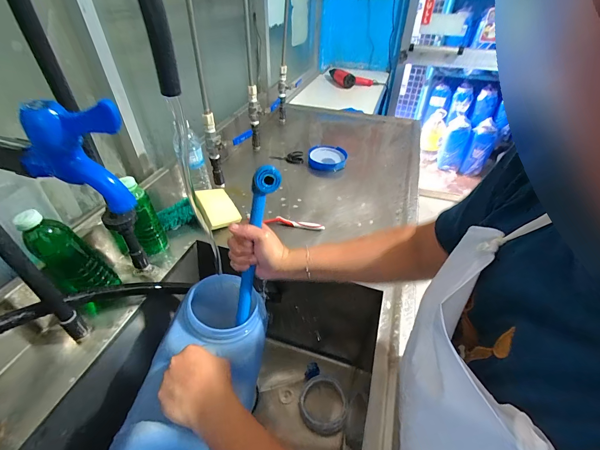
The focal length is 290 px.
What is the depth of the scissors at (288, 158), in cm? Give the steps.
Edges: (269, 157), (303, 157)
Physical span across the line of sight ≈ 10.7 cm
Span in the image = 303 - 269 = 34 px
Depth = focal length × physical span / span in the image = 290 × 10.7 / 34 = 91.3 cm
